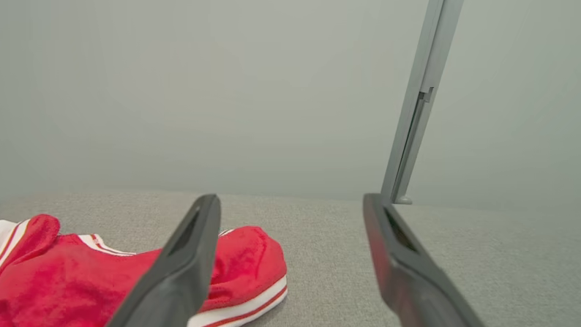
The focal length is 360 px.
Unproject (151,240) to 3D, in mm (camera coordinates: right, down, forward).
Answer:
(-139, 77, 359)

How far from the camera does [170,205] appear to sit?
1.455 feet

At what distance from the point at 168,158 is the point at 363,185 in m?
0.424

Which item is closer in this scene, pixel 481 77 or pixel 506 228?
pixel 506 228

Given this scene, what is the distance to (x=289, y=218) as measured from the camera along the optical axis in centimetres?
43.5

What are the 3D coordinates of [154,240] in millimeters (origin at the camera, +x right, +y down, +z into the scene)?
(-136, 77, 359)

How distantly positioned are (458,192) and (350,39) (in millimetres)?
452

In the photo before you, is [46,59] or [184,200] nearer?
[184,200]

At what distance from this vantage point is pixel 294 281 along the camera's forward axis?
320 mm

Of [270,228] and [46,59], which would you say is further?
[46,59]

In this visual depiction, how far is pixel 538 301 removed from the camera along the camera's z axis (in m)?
0.324

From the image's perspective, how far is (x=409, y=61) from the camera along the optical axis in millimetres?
717

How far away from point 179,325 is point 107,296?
0.197 meters

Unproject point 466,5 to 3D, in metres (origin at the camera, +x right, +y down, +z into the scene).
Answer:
(0.342, -0.307, 0.692)

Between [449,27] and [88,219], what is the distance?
70.2 cm

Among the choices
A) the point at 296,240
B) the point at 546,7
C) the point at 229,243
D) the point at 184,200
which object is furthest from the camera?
the point at 546,7

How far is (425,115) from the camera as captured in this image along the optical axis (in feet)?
2.535

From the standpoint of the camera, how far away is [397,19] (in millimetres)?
684

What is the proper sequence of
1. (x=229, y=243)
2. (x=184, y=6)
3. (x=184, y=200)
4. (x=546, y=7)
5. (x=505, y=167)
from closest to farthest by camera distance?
(x=229, y=243) → (x=184, y=200) → (x=184, y=6) → (x=546, y=7) → (x=505, y=167)

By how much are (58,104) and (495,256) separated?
0.762 metres

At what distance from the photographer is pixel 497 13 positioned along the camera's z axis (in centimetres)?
70.1

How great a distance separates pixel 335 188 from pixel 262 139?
0.658 feet

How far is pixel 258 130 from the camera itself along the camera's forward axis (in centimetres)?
74.0
